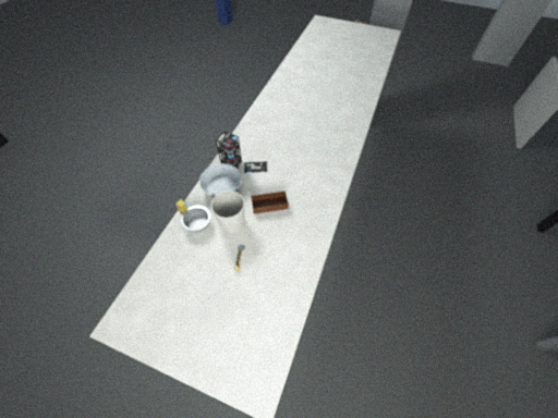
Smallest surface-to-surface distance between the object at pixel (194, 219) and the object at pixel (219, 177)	5 cm
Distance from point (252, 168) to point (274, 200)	17 cm
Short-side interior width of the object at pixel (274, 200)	5 cm
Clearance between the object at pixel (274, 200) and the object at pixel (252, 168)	12 cm
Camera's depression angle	56 deg
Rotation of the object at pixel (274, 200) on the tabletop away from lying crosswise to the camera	10 deg
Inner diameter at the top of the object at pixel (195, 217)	8 cm
